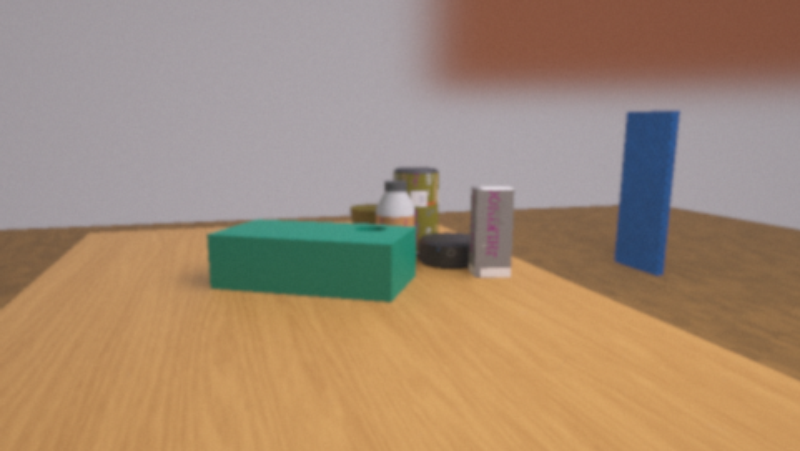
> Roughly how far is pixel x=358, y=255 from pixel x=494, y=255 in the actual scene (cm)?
18.6
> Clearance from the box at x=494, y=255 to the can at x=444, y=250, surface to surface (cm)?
1.0
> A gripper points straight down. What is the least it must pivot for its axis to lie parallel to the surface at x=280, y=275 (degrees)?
0
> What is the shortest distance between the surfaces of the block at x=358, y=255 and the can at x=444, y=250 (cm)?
4.5
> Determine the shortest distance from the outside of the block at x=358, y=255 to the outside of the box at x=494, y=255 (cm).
7.1
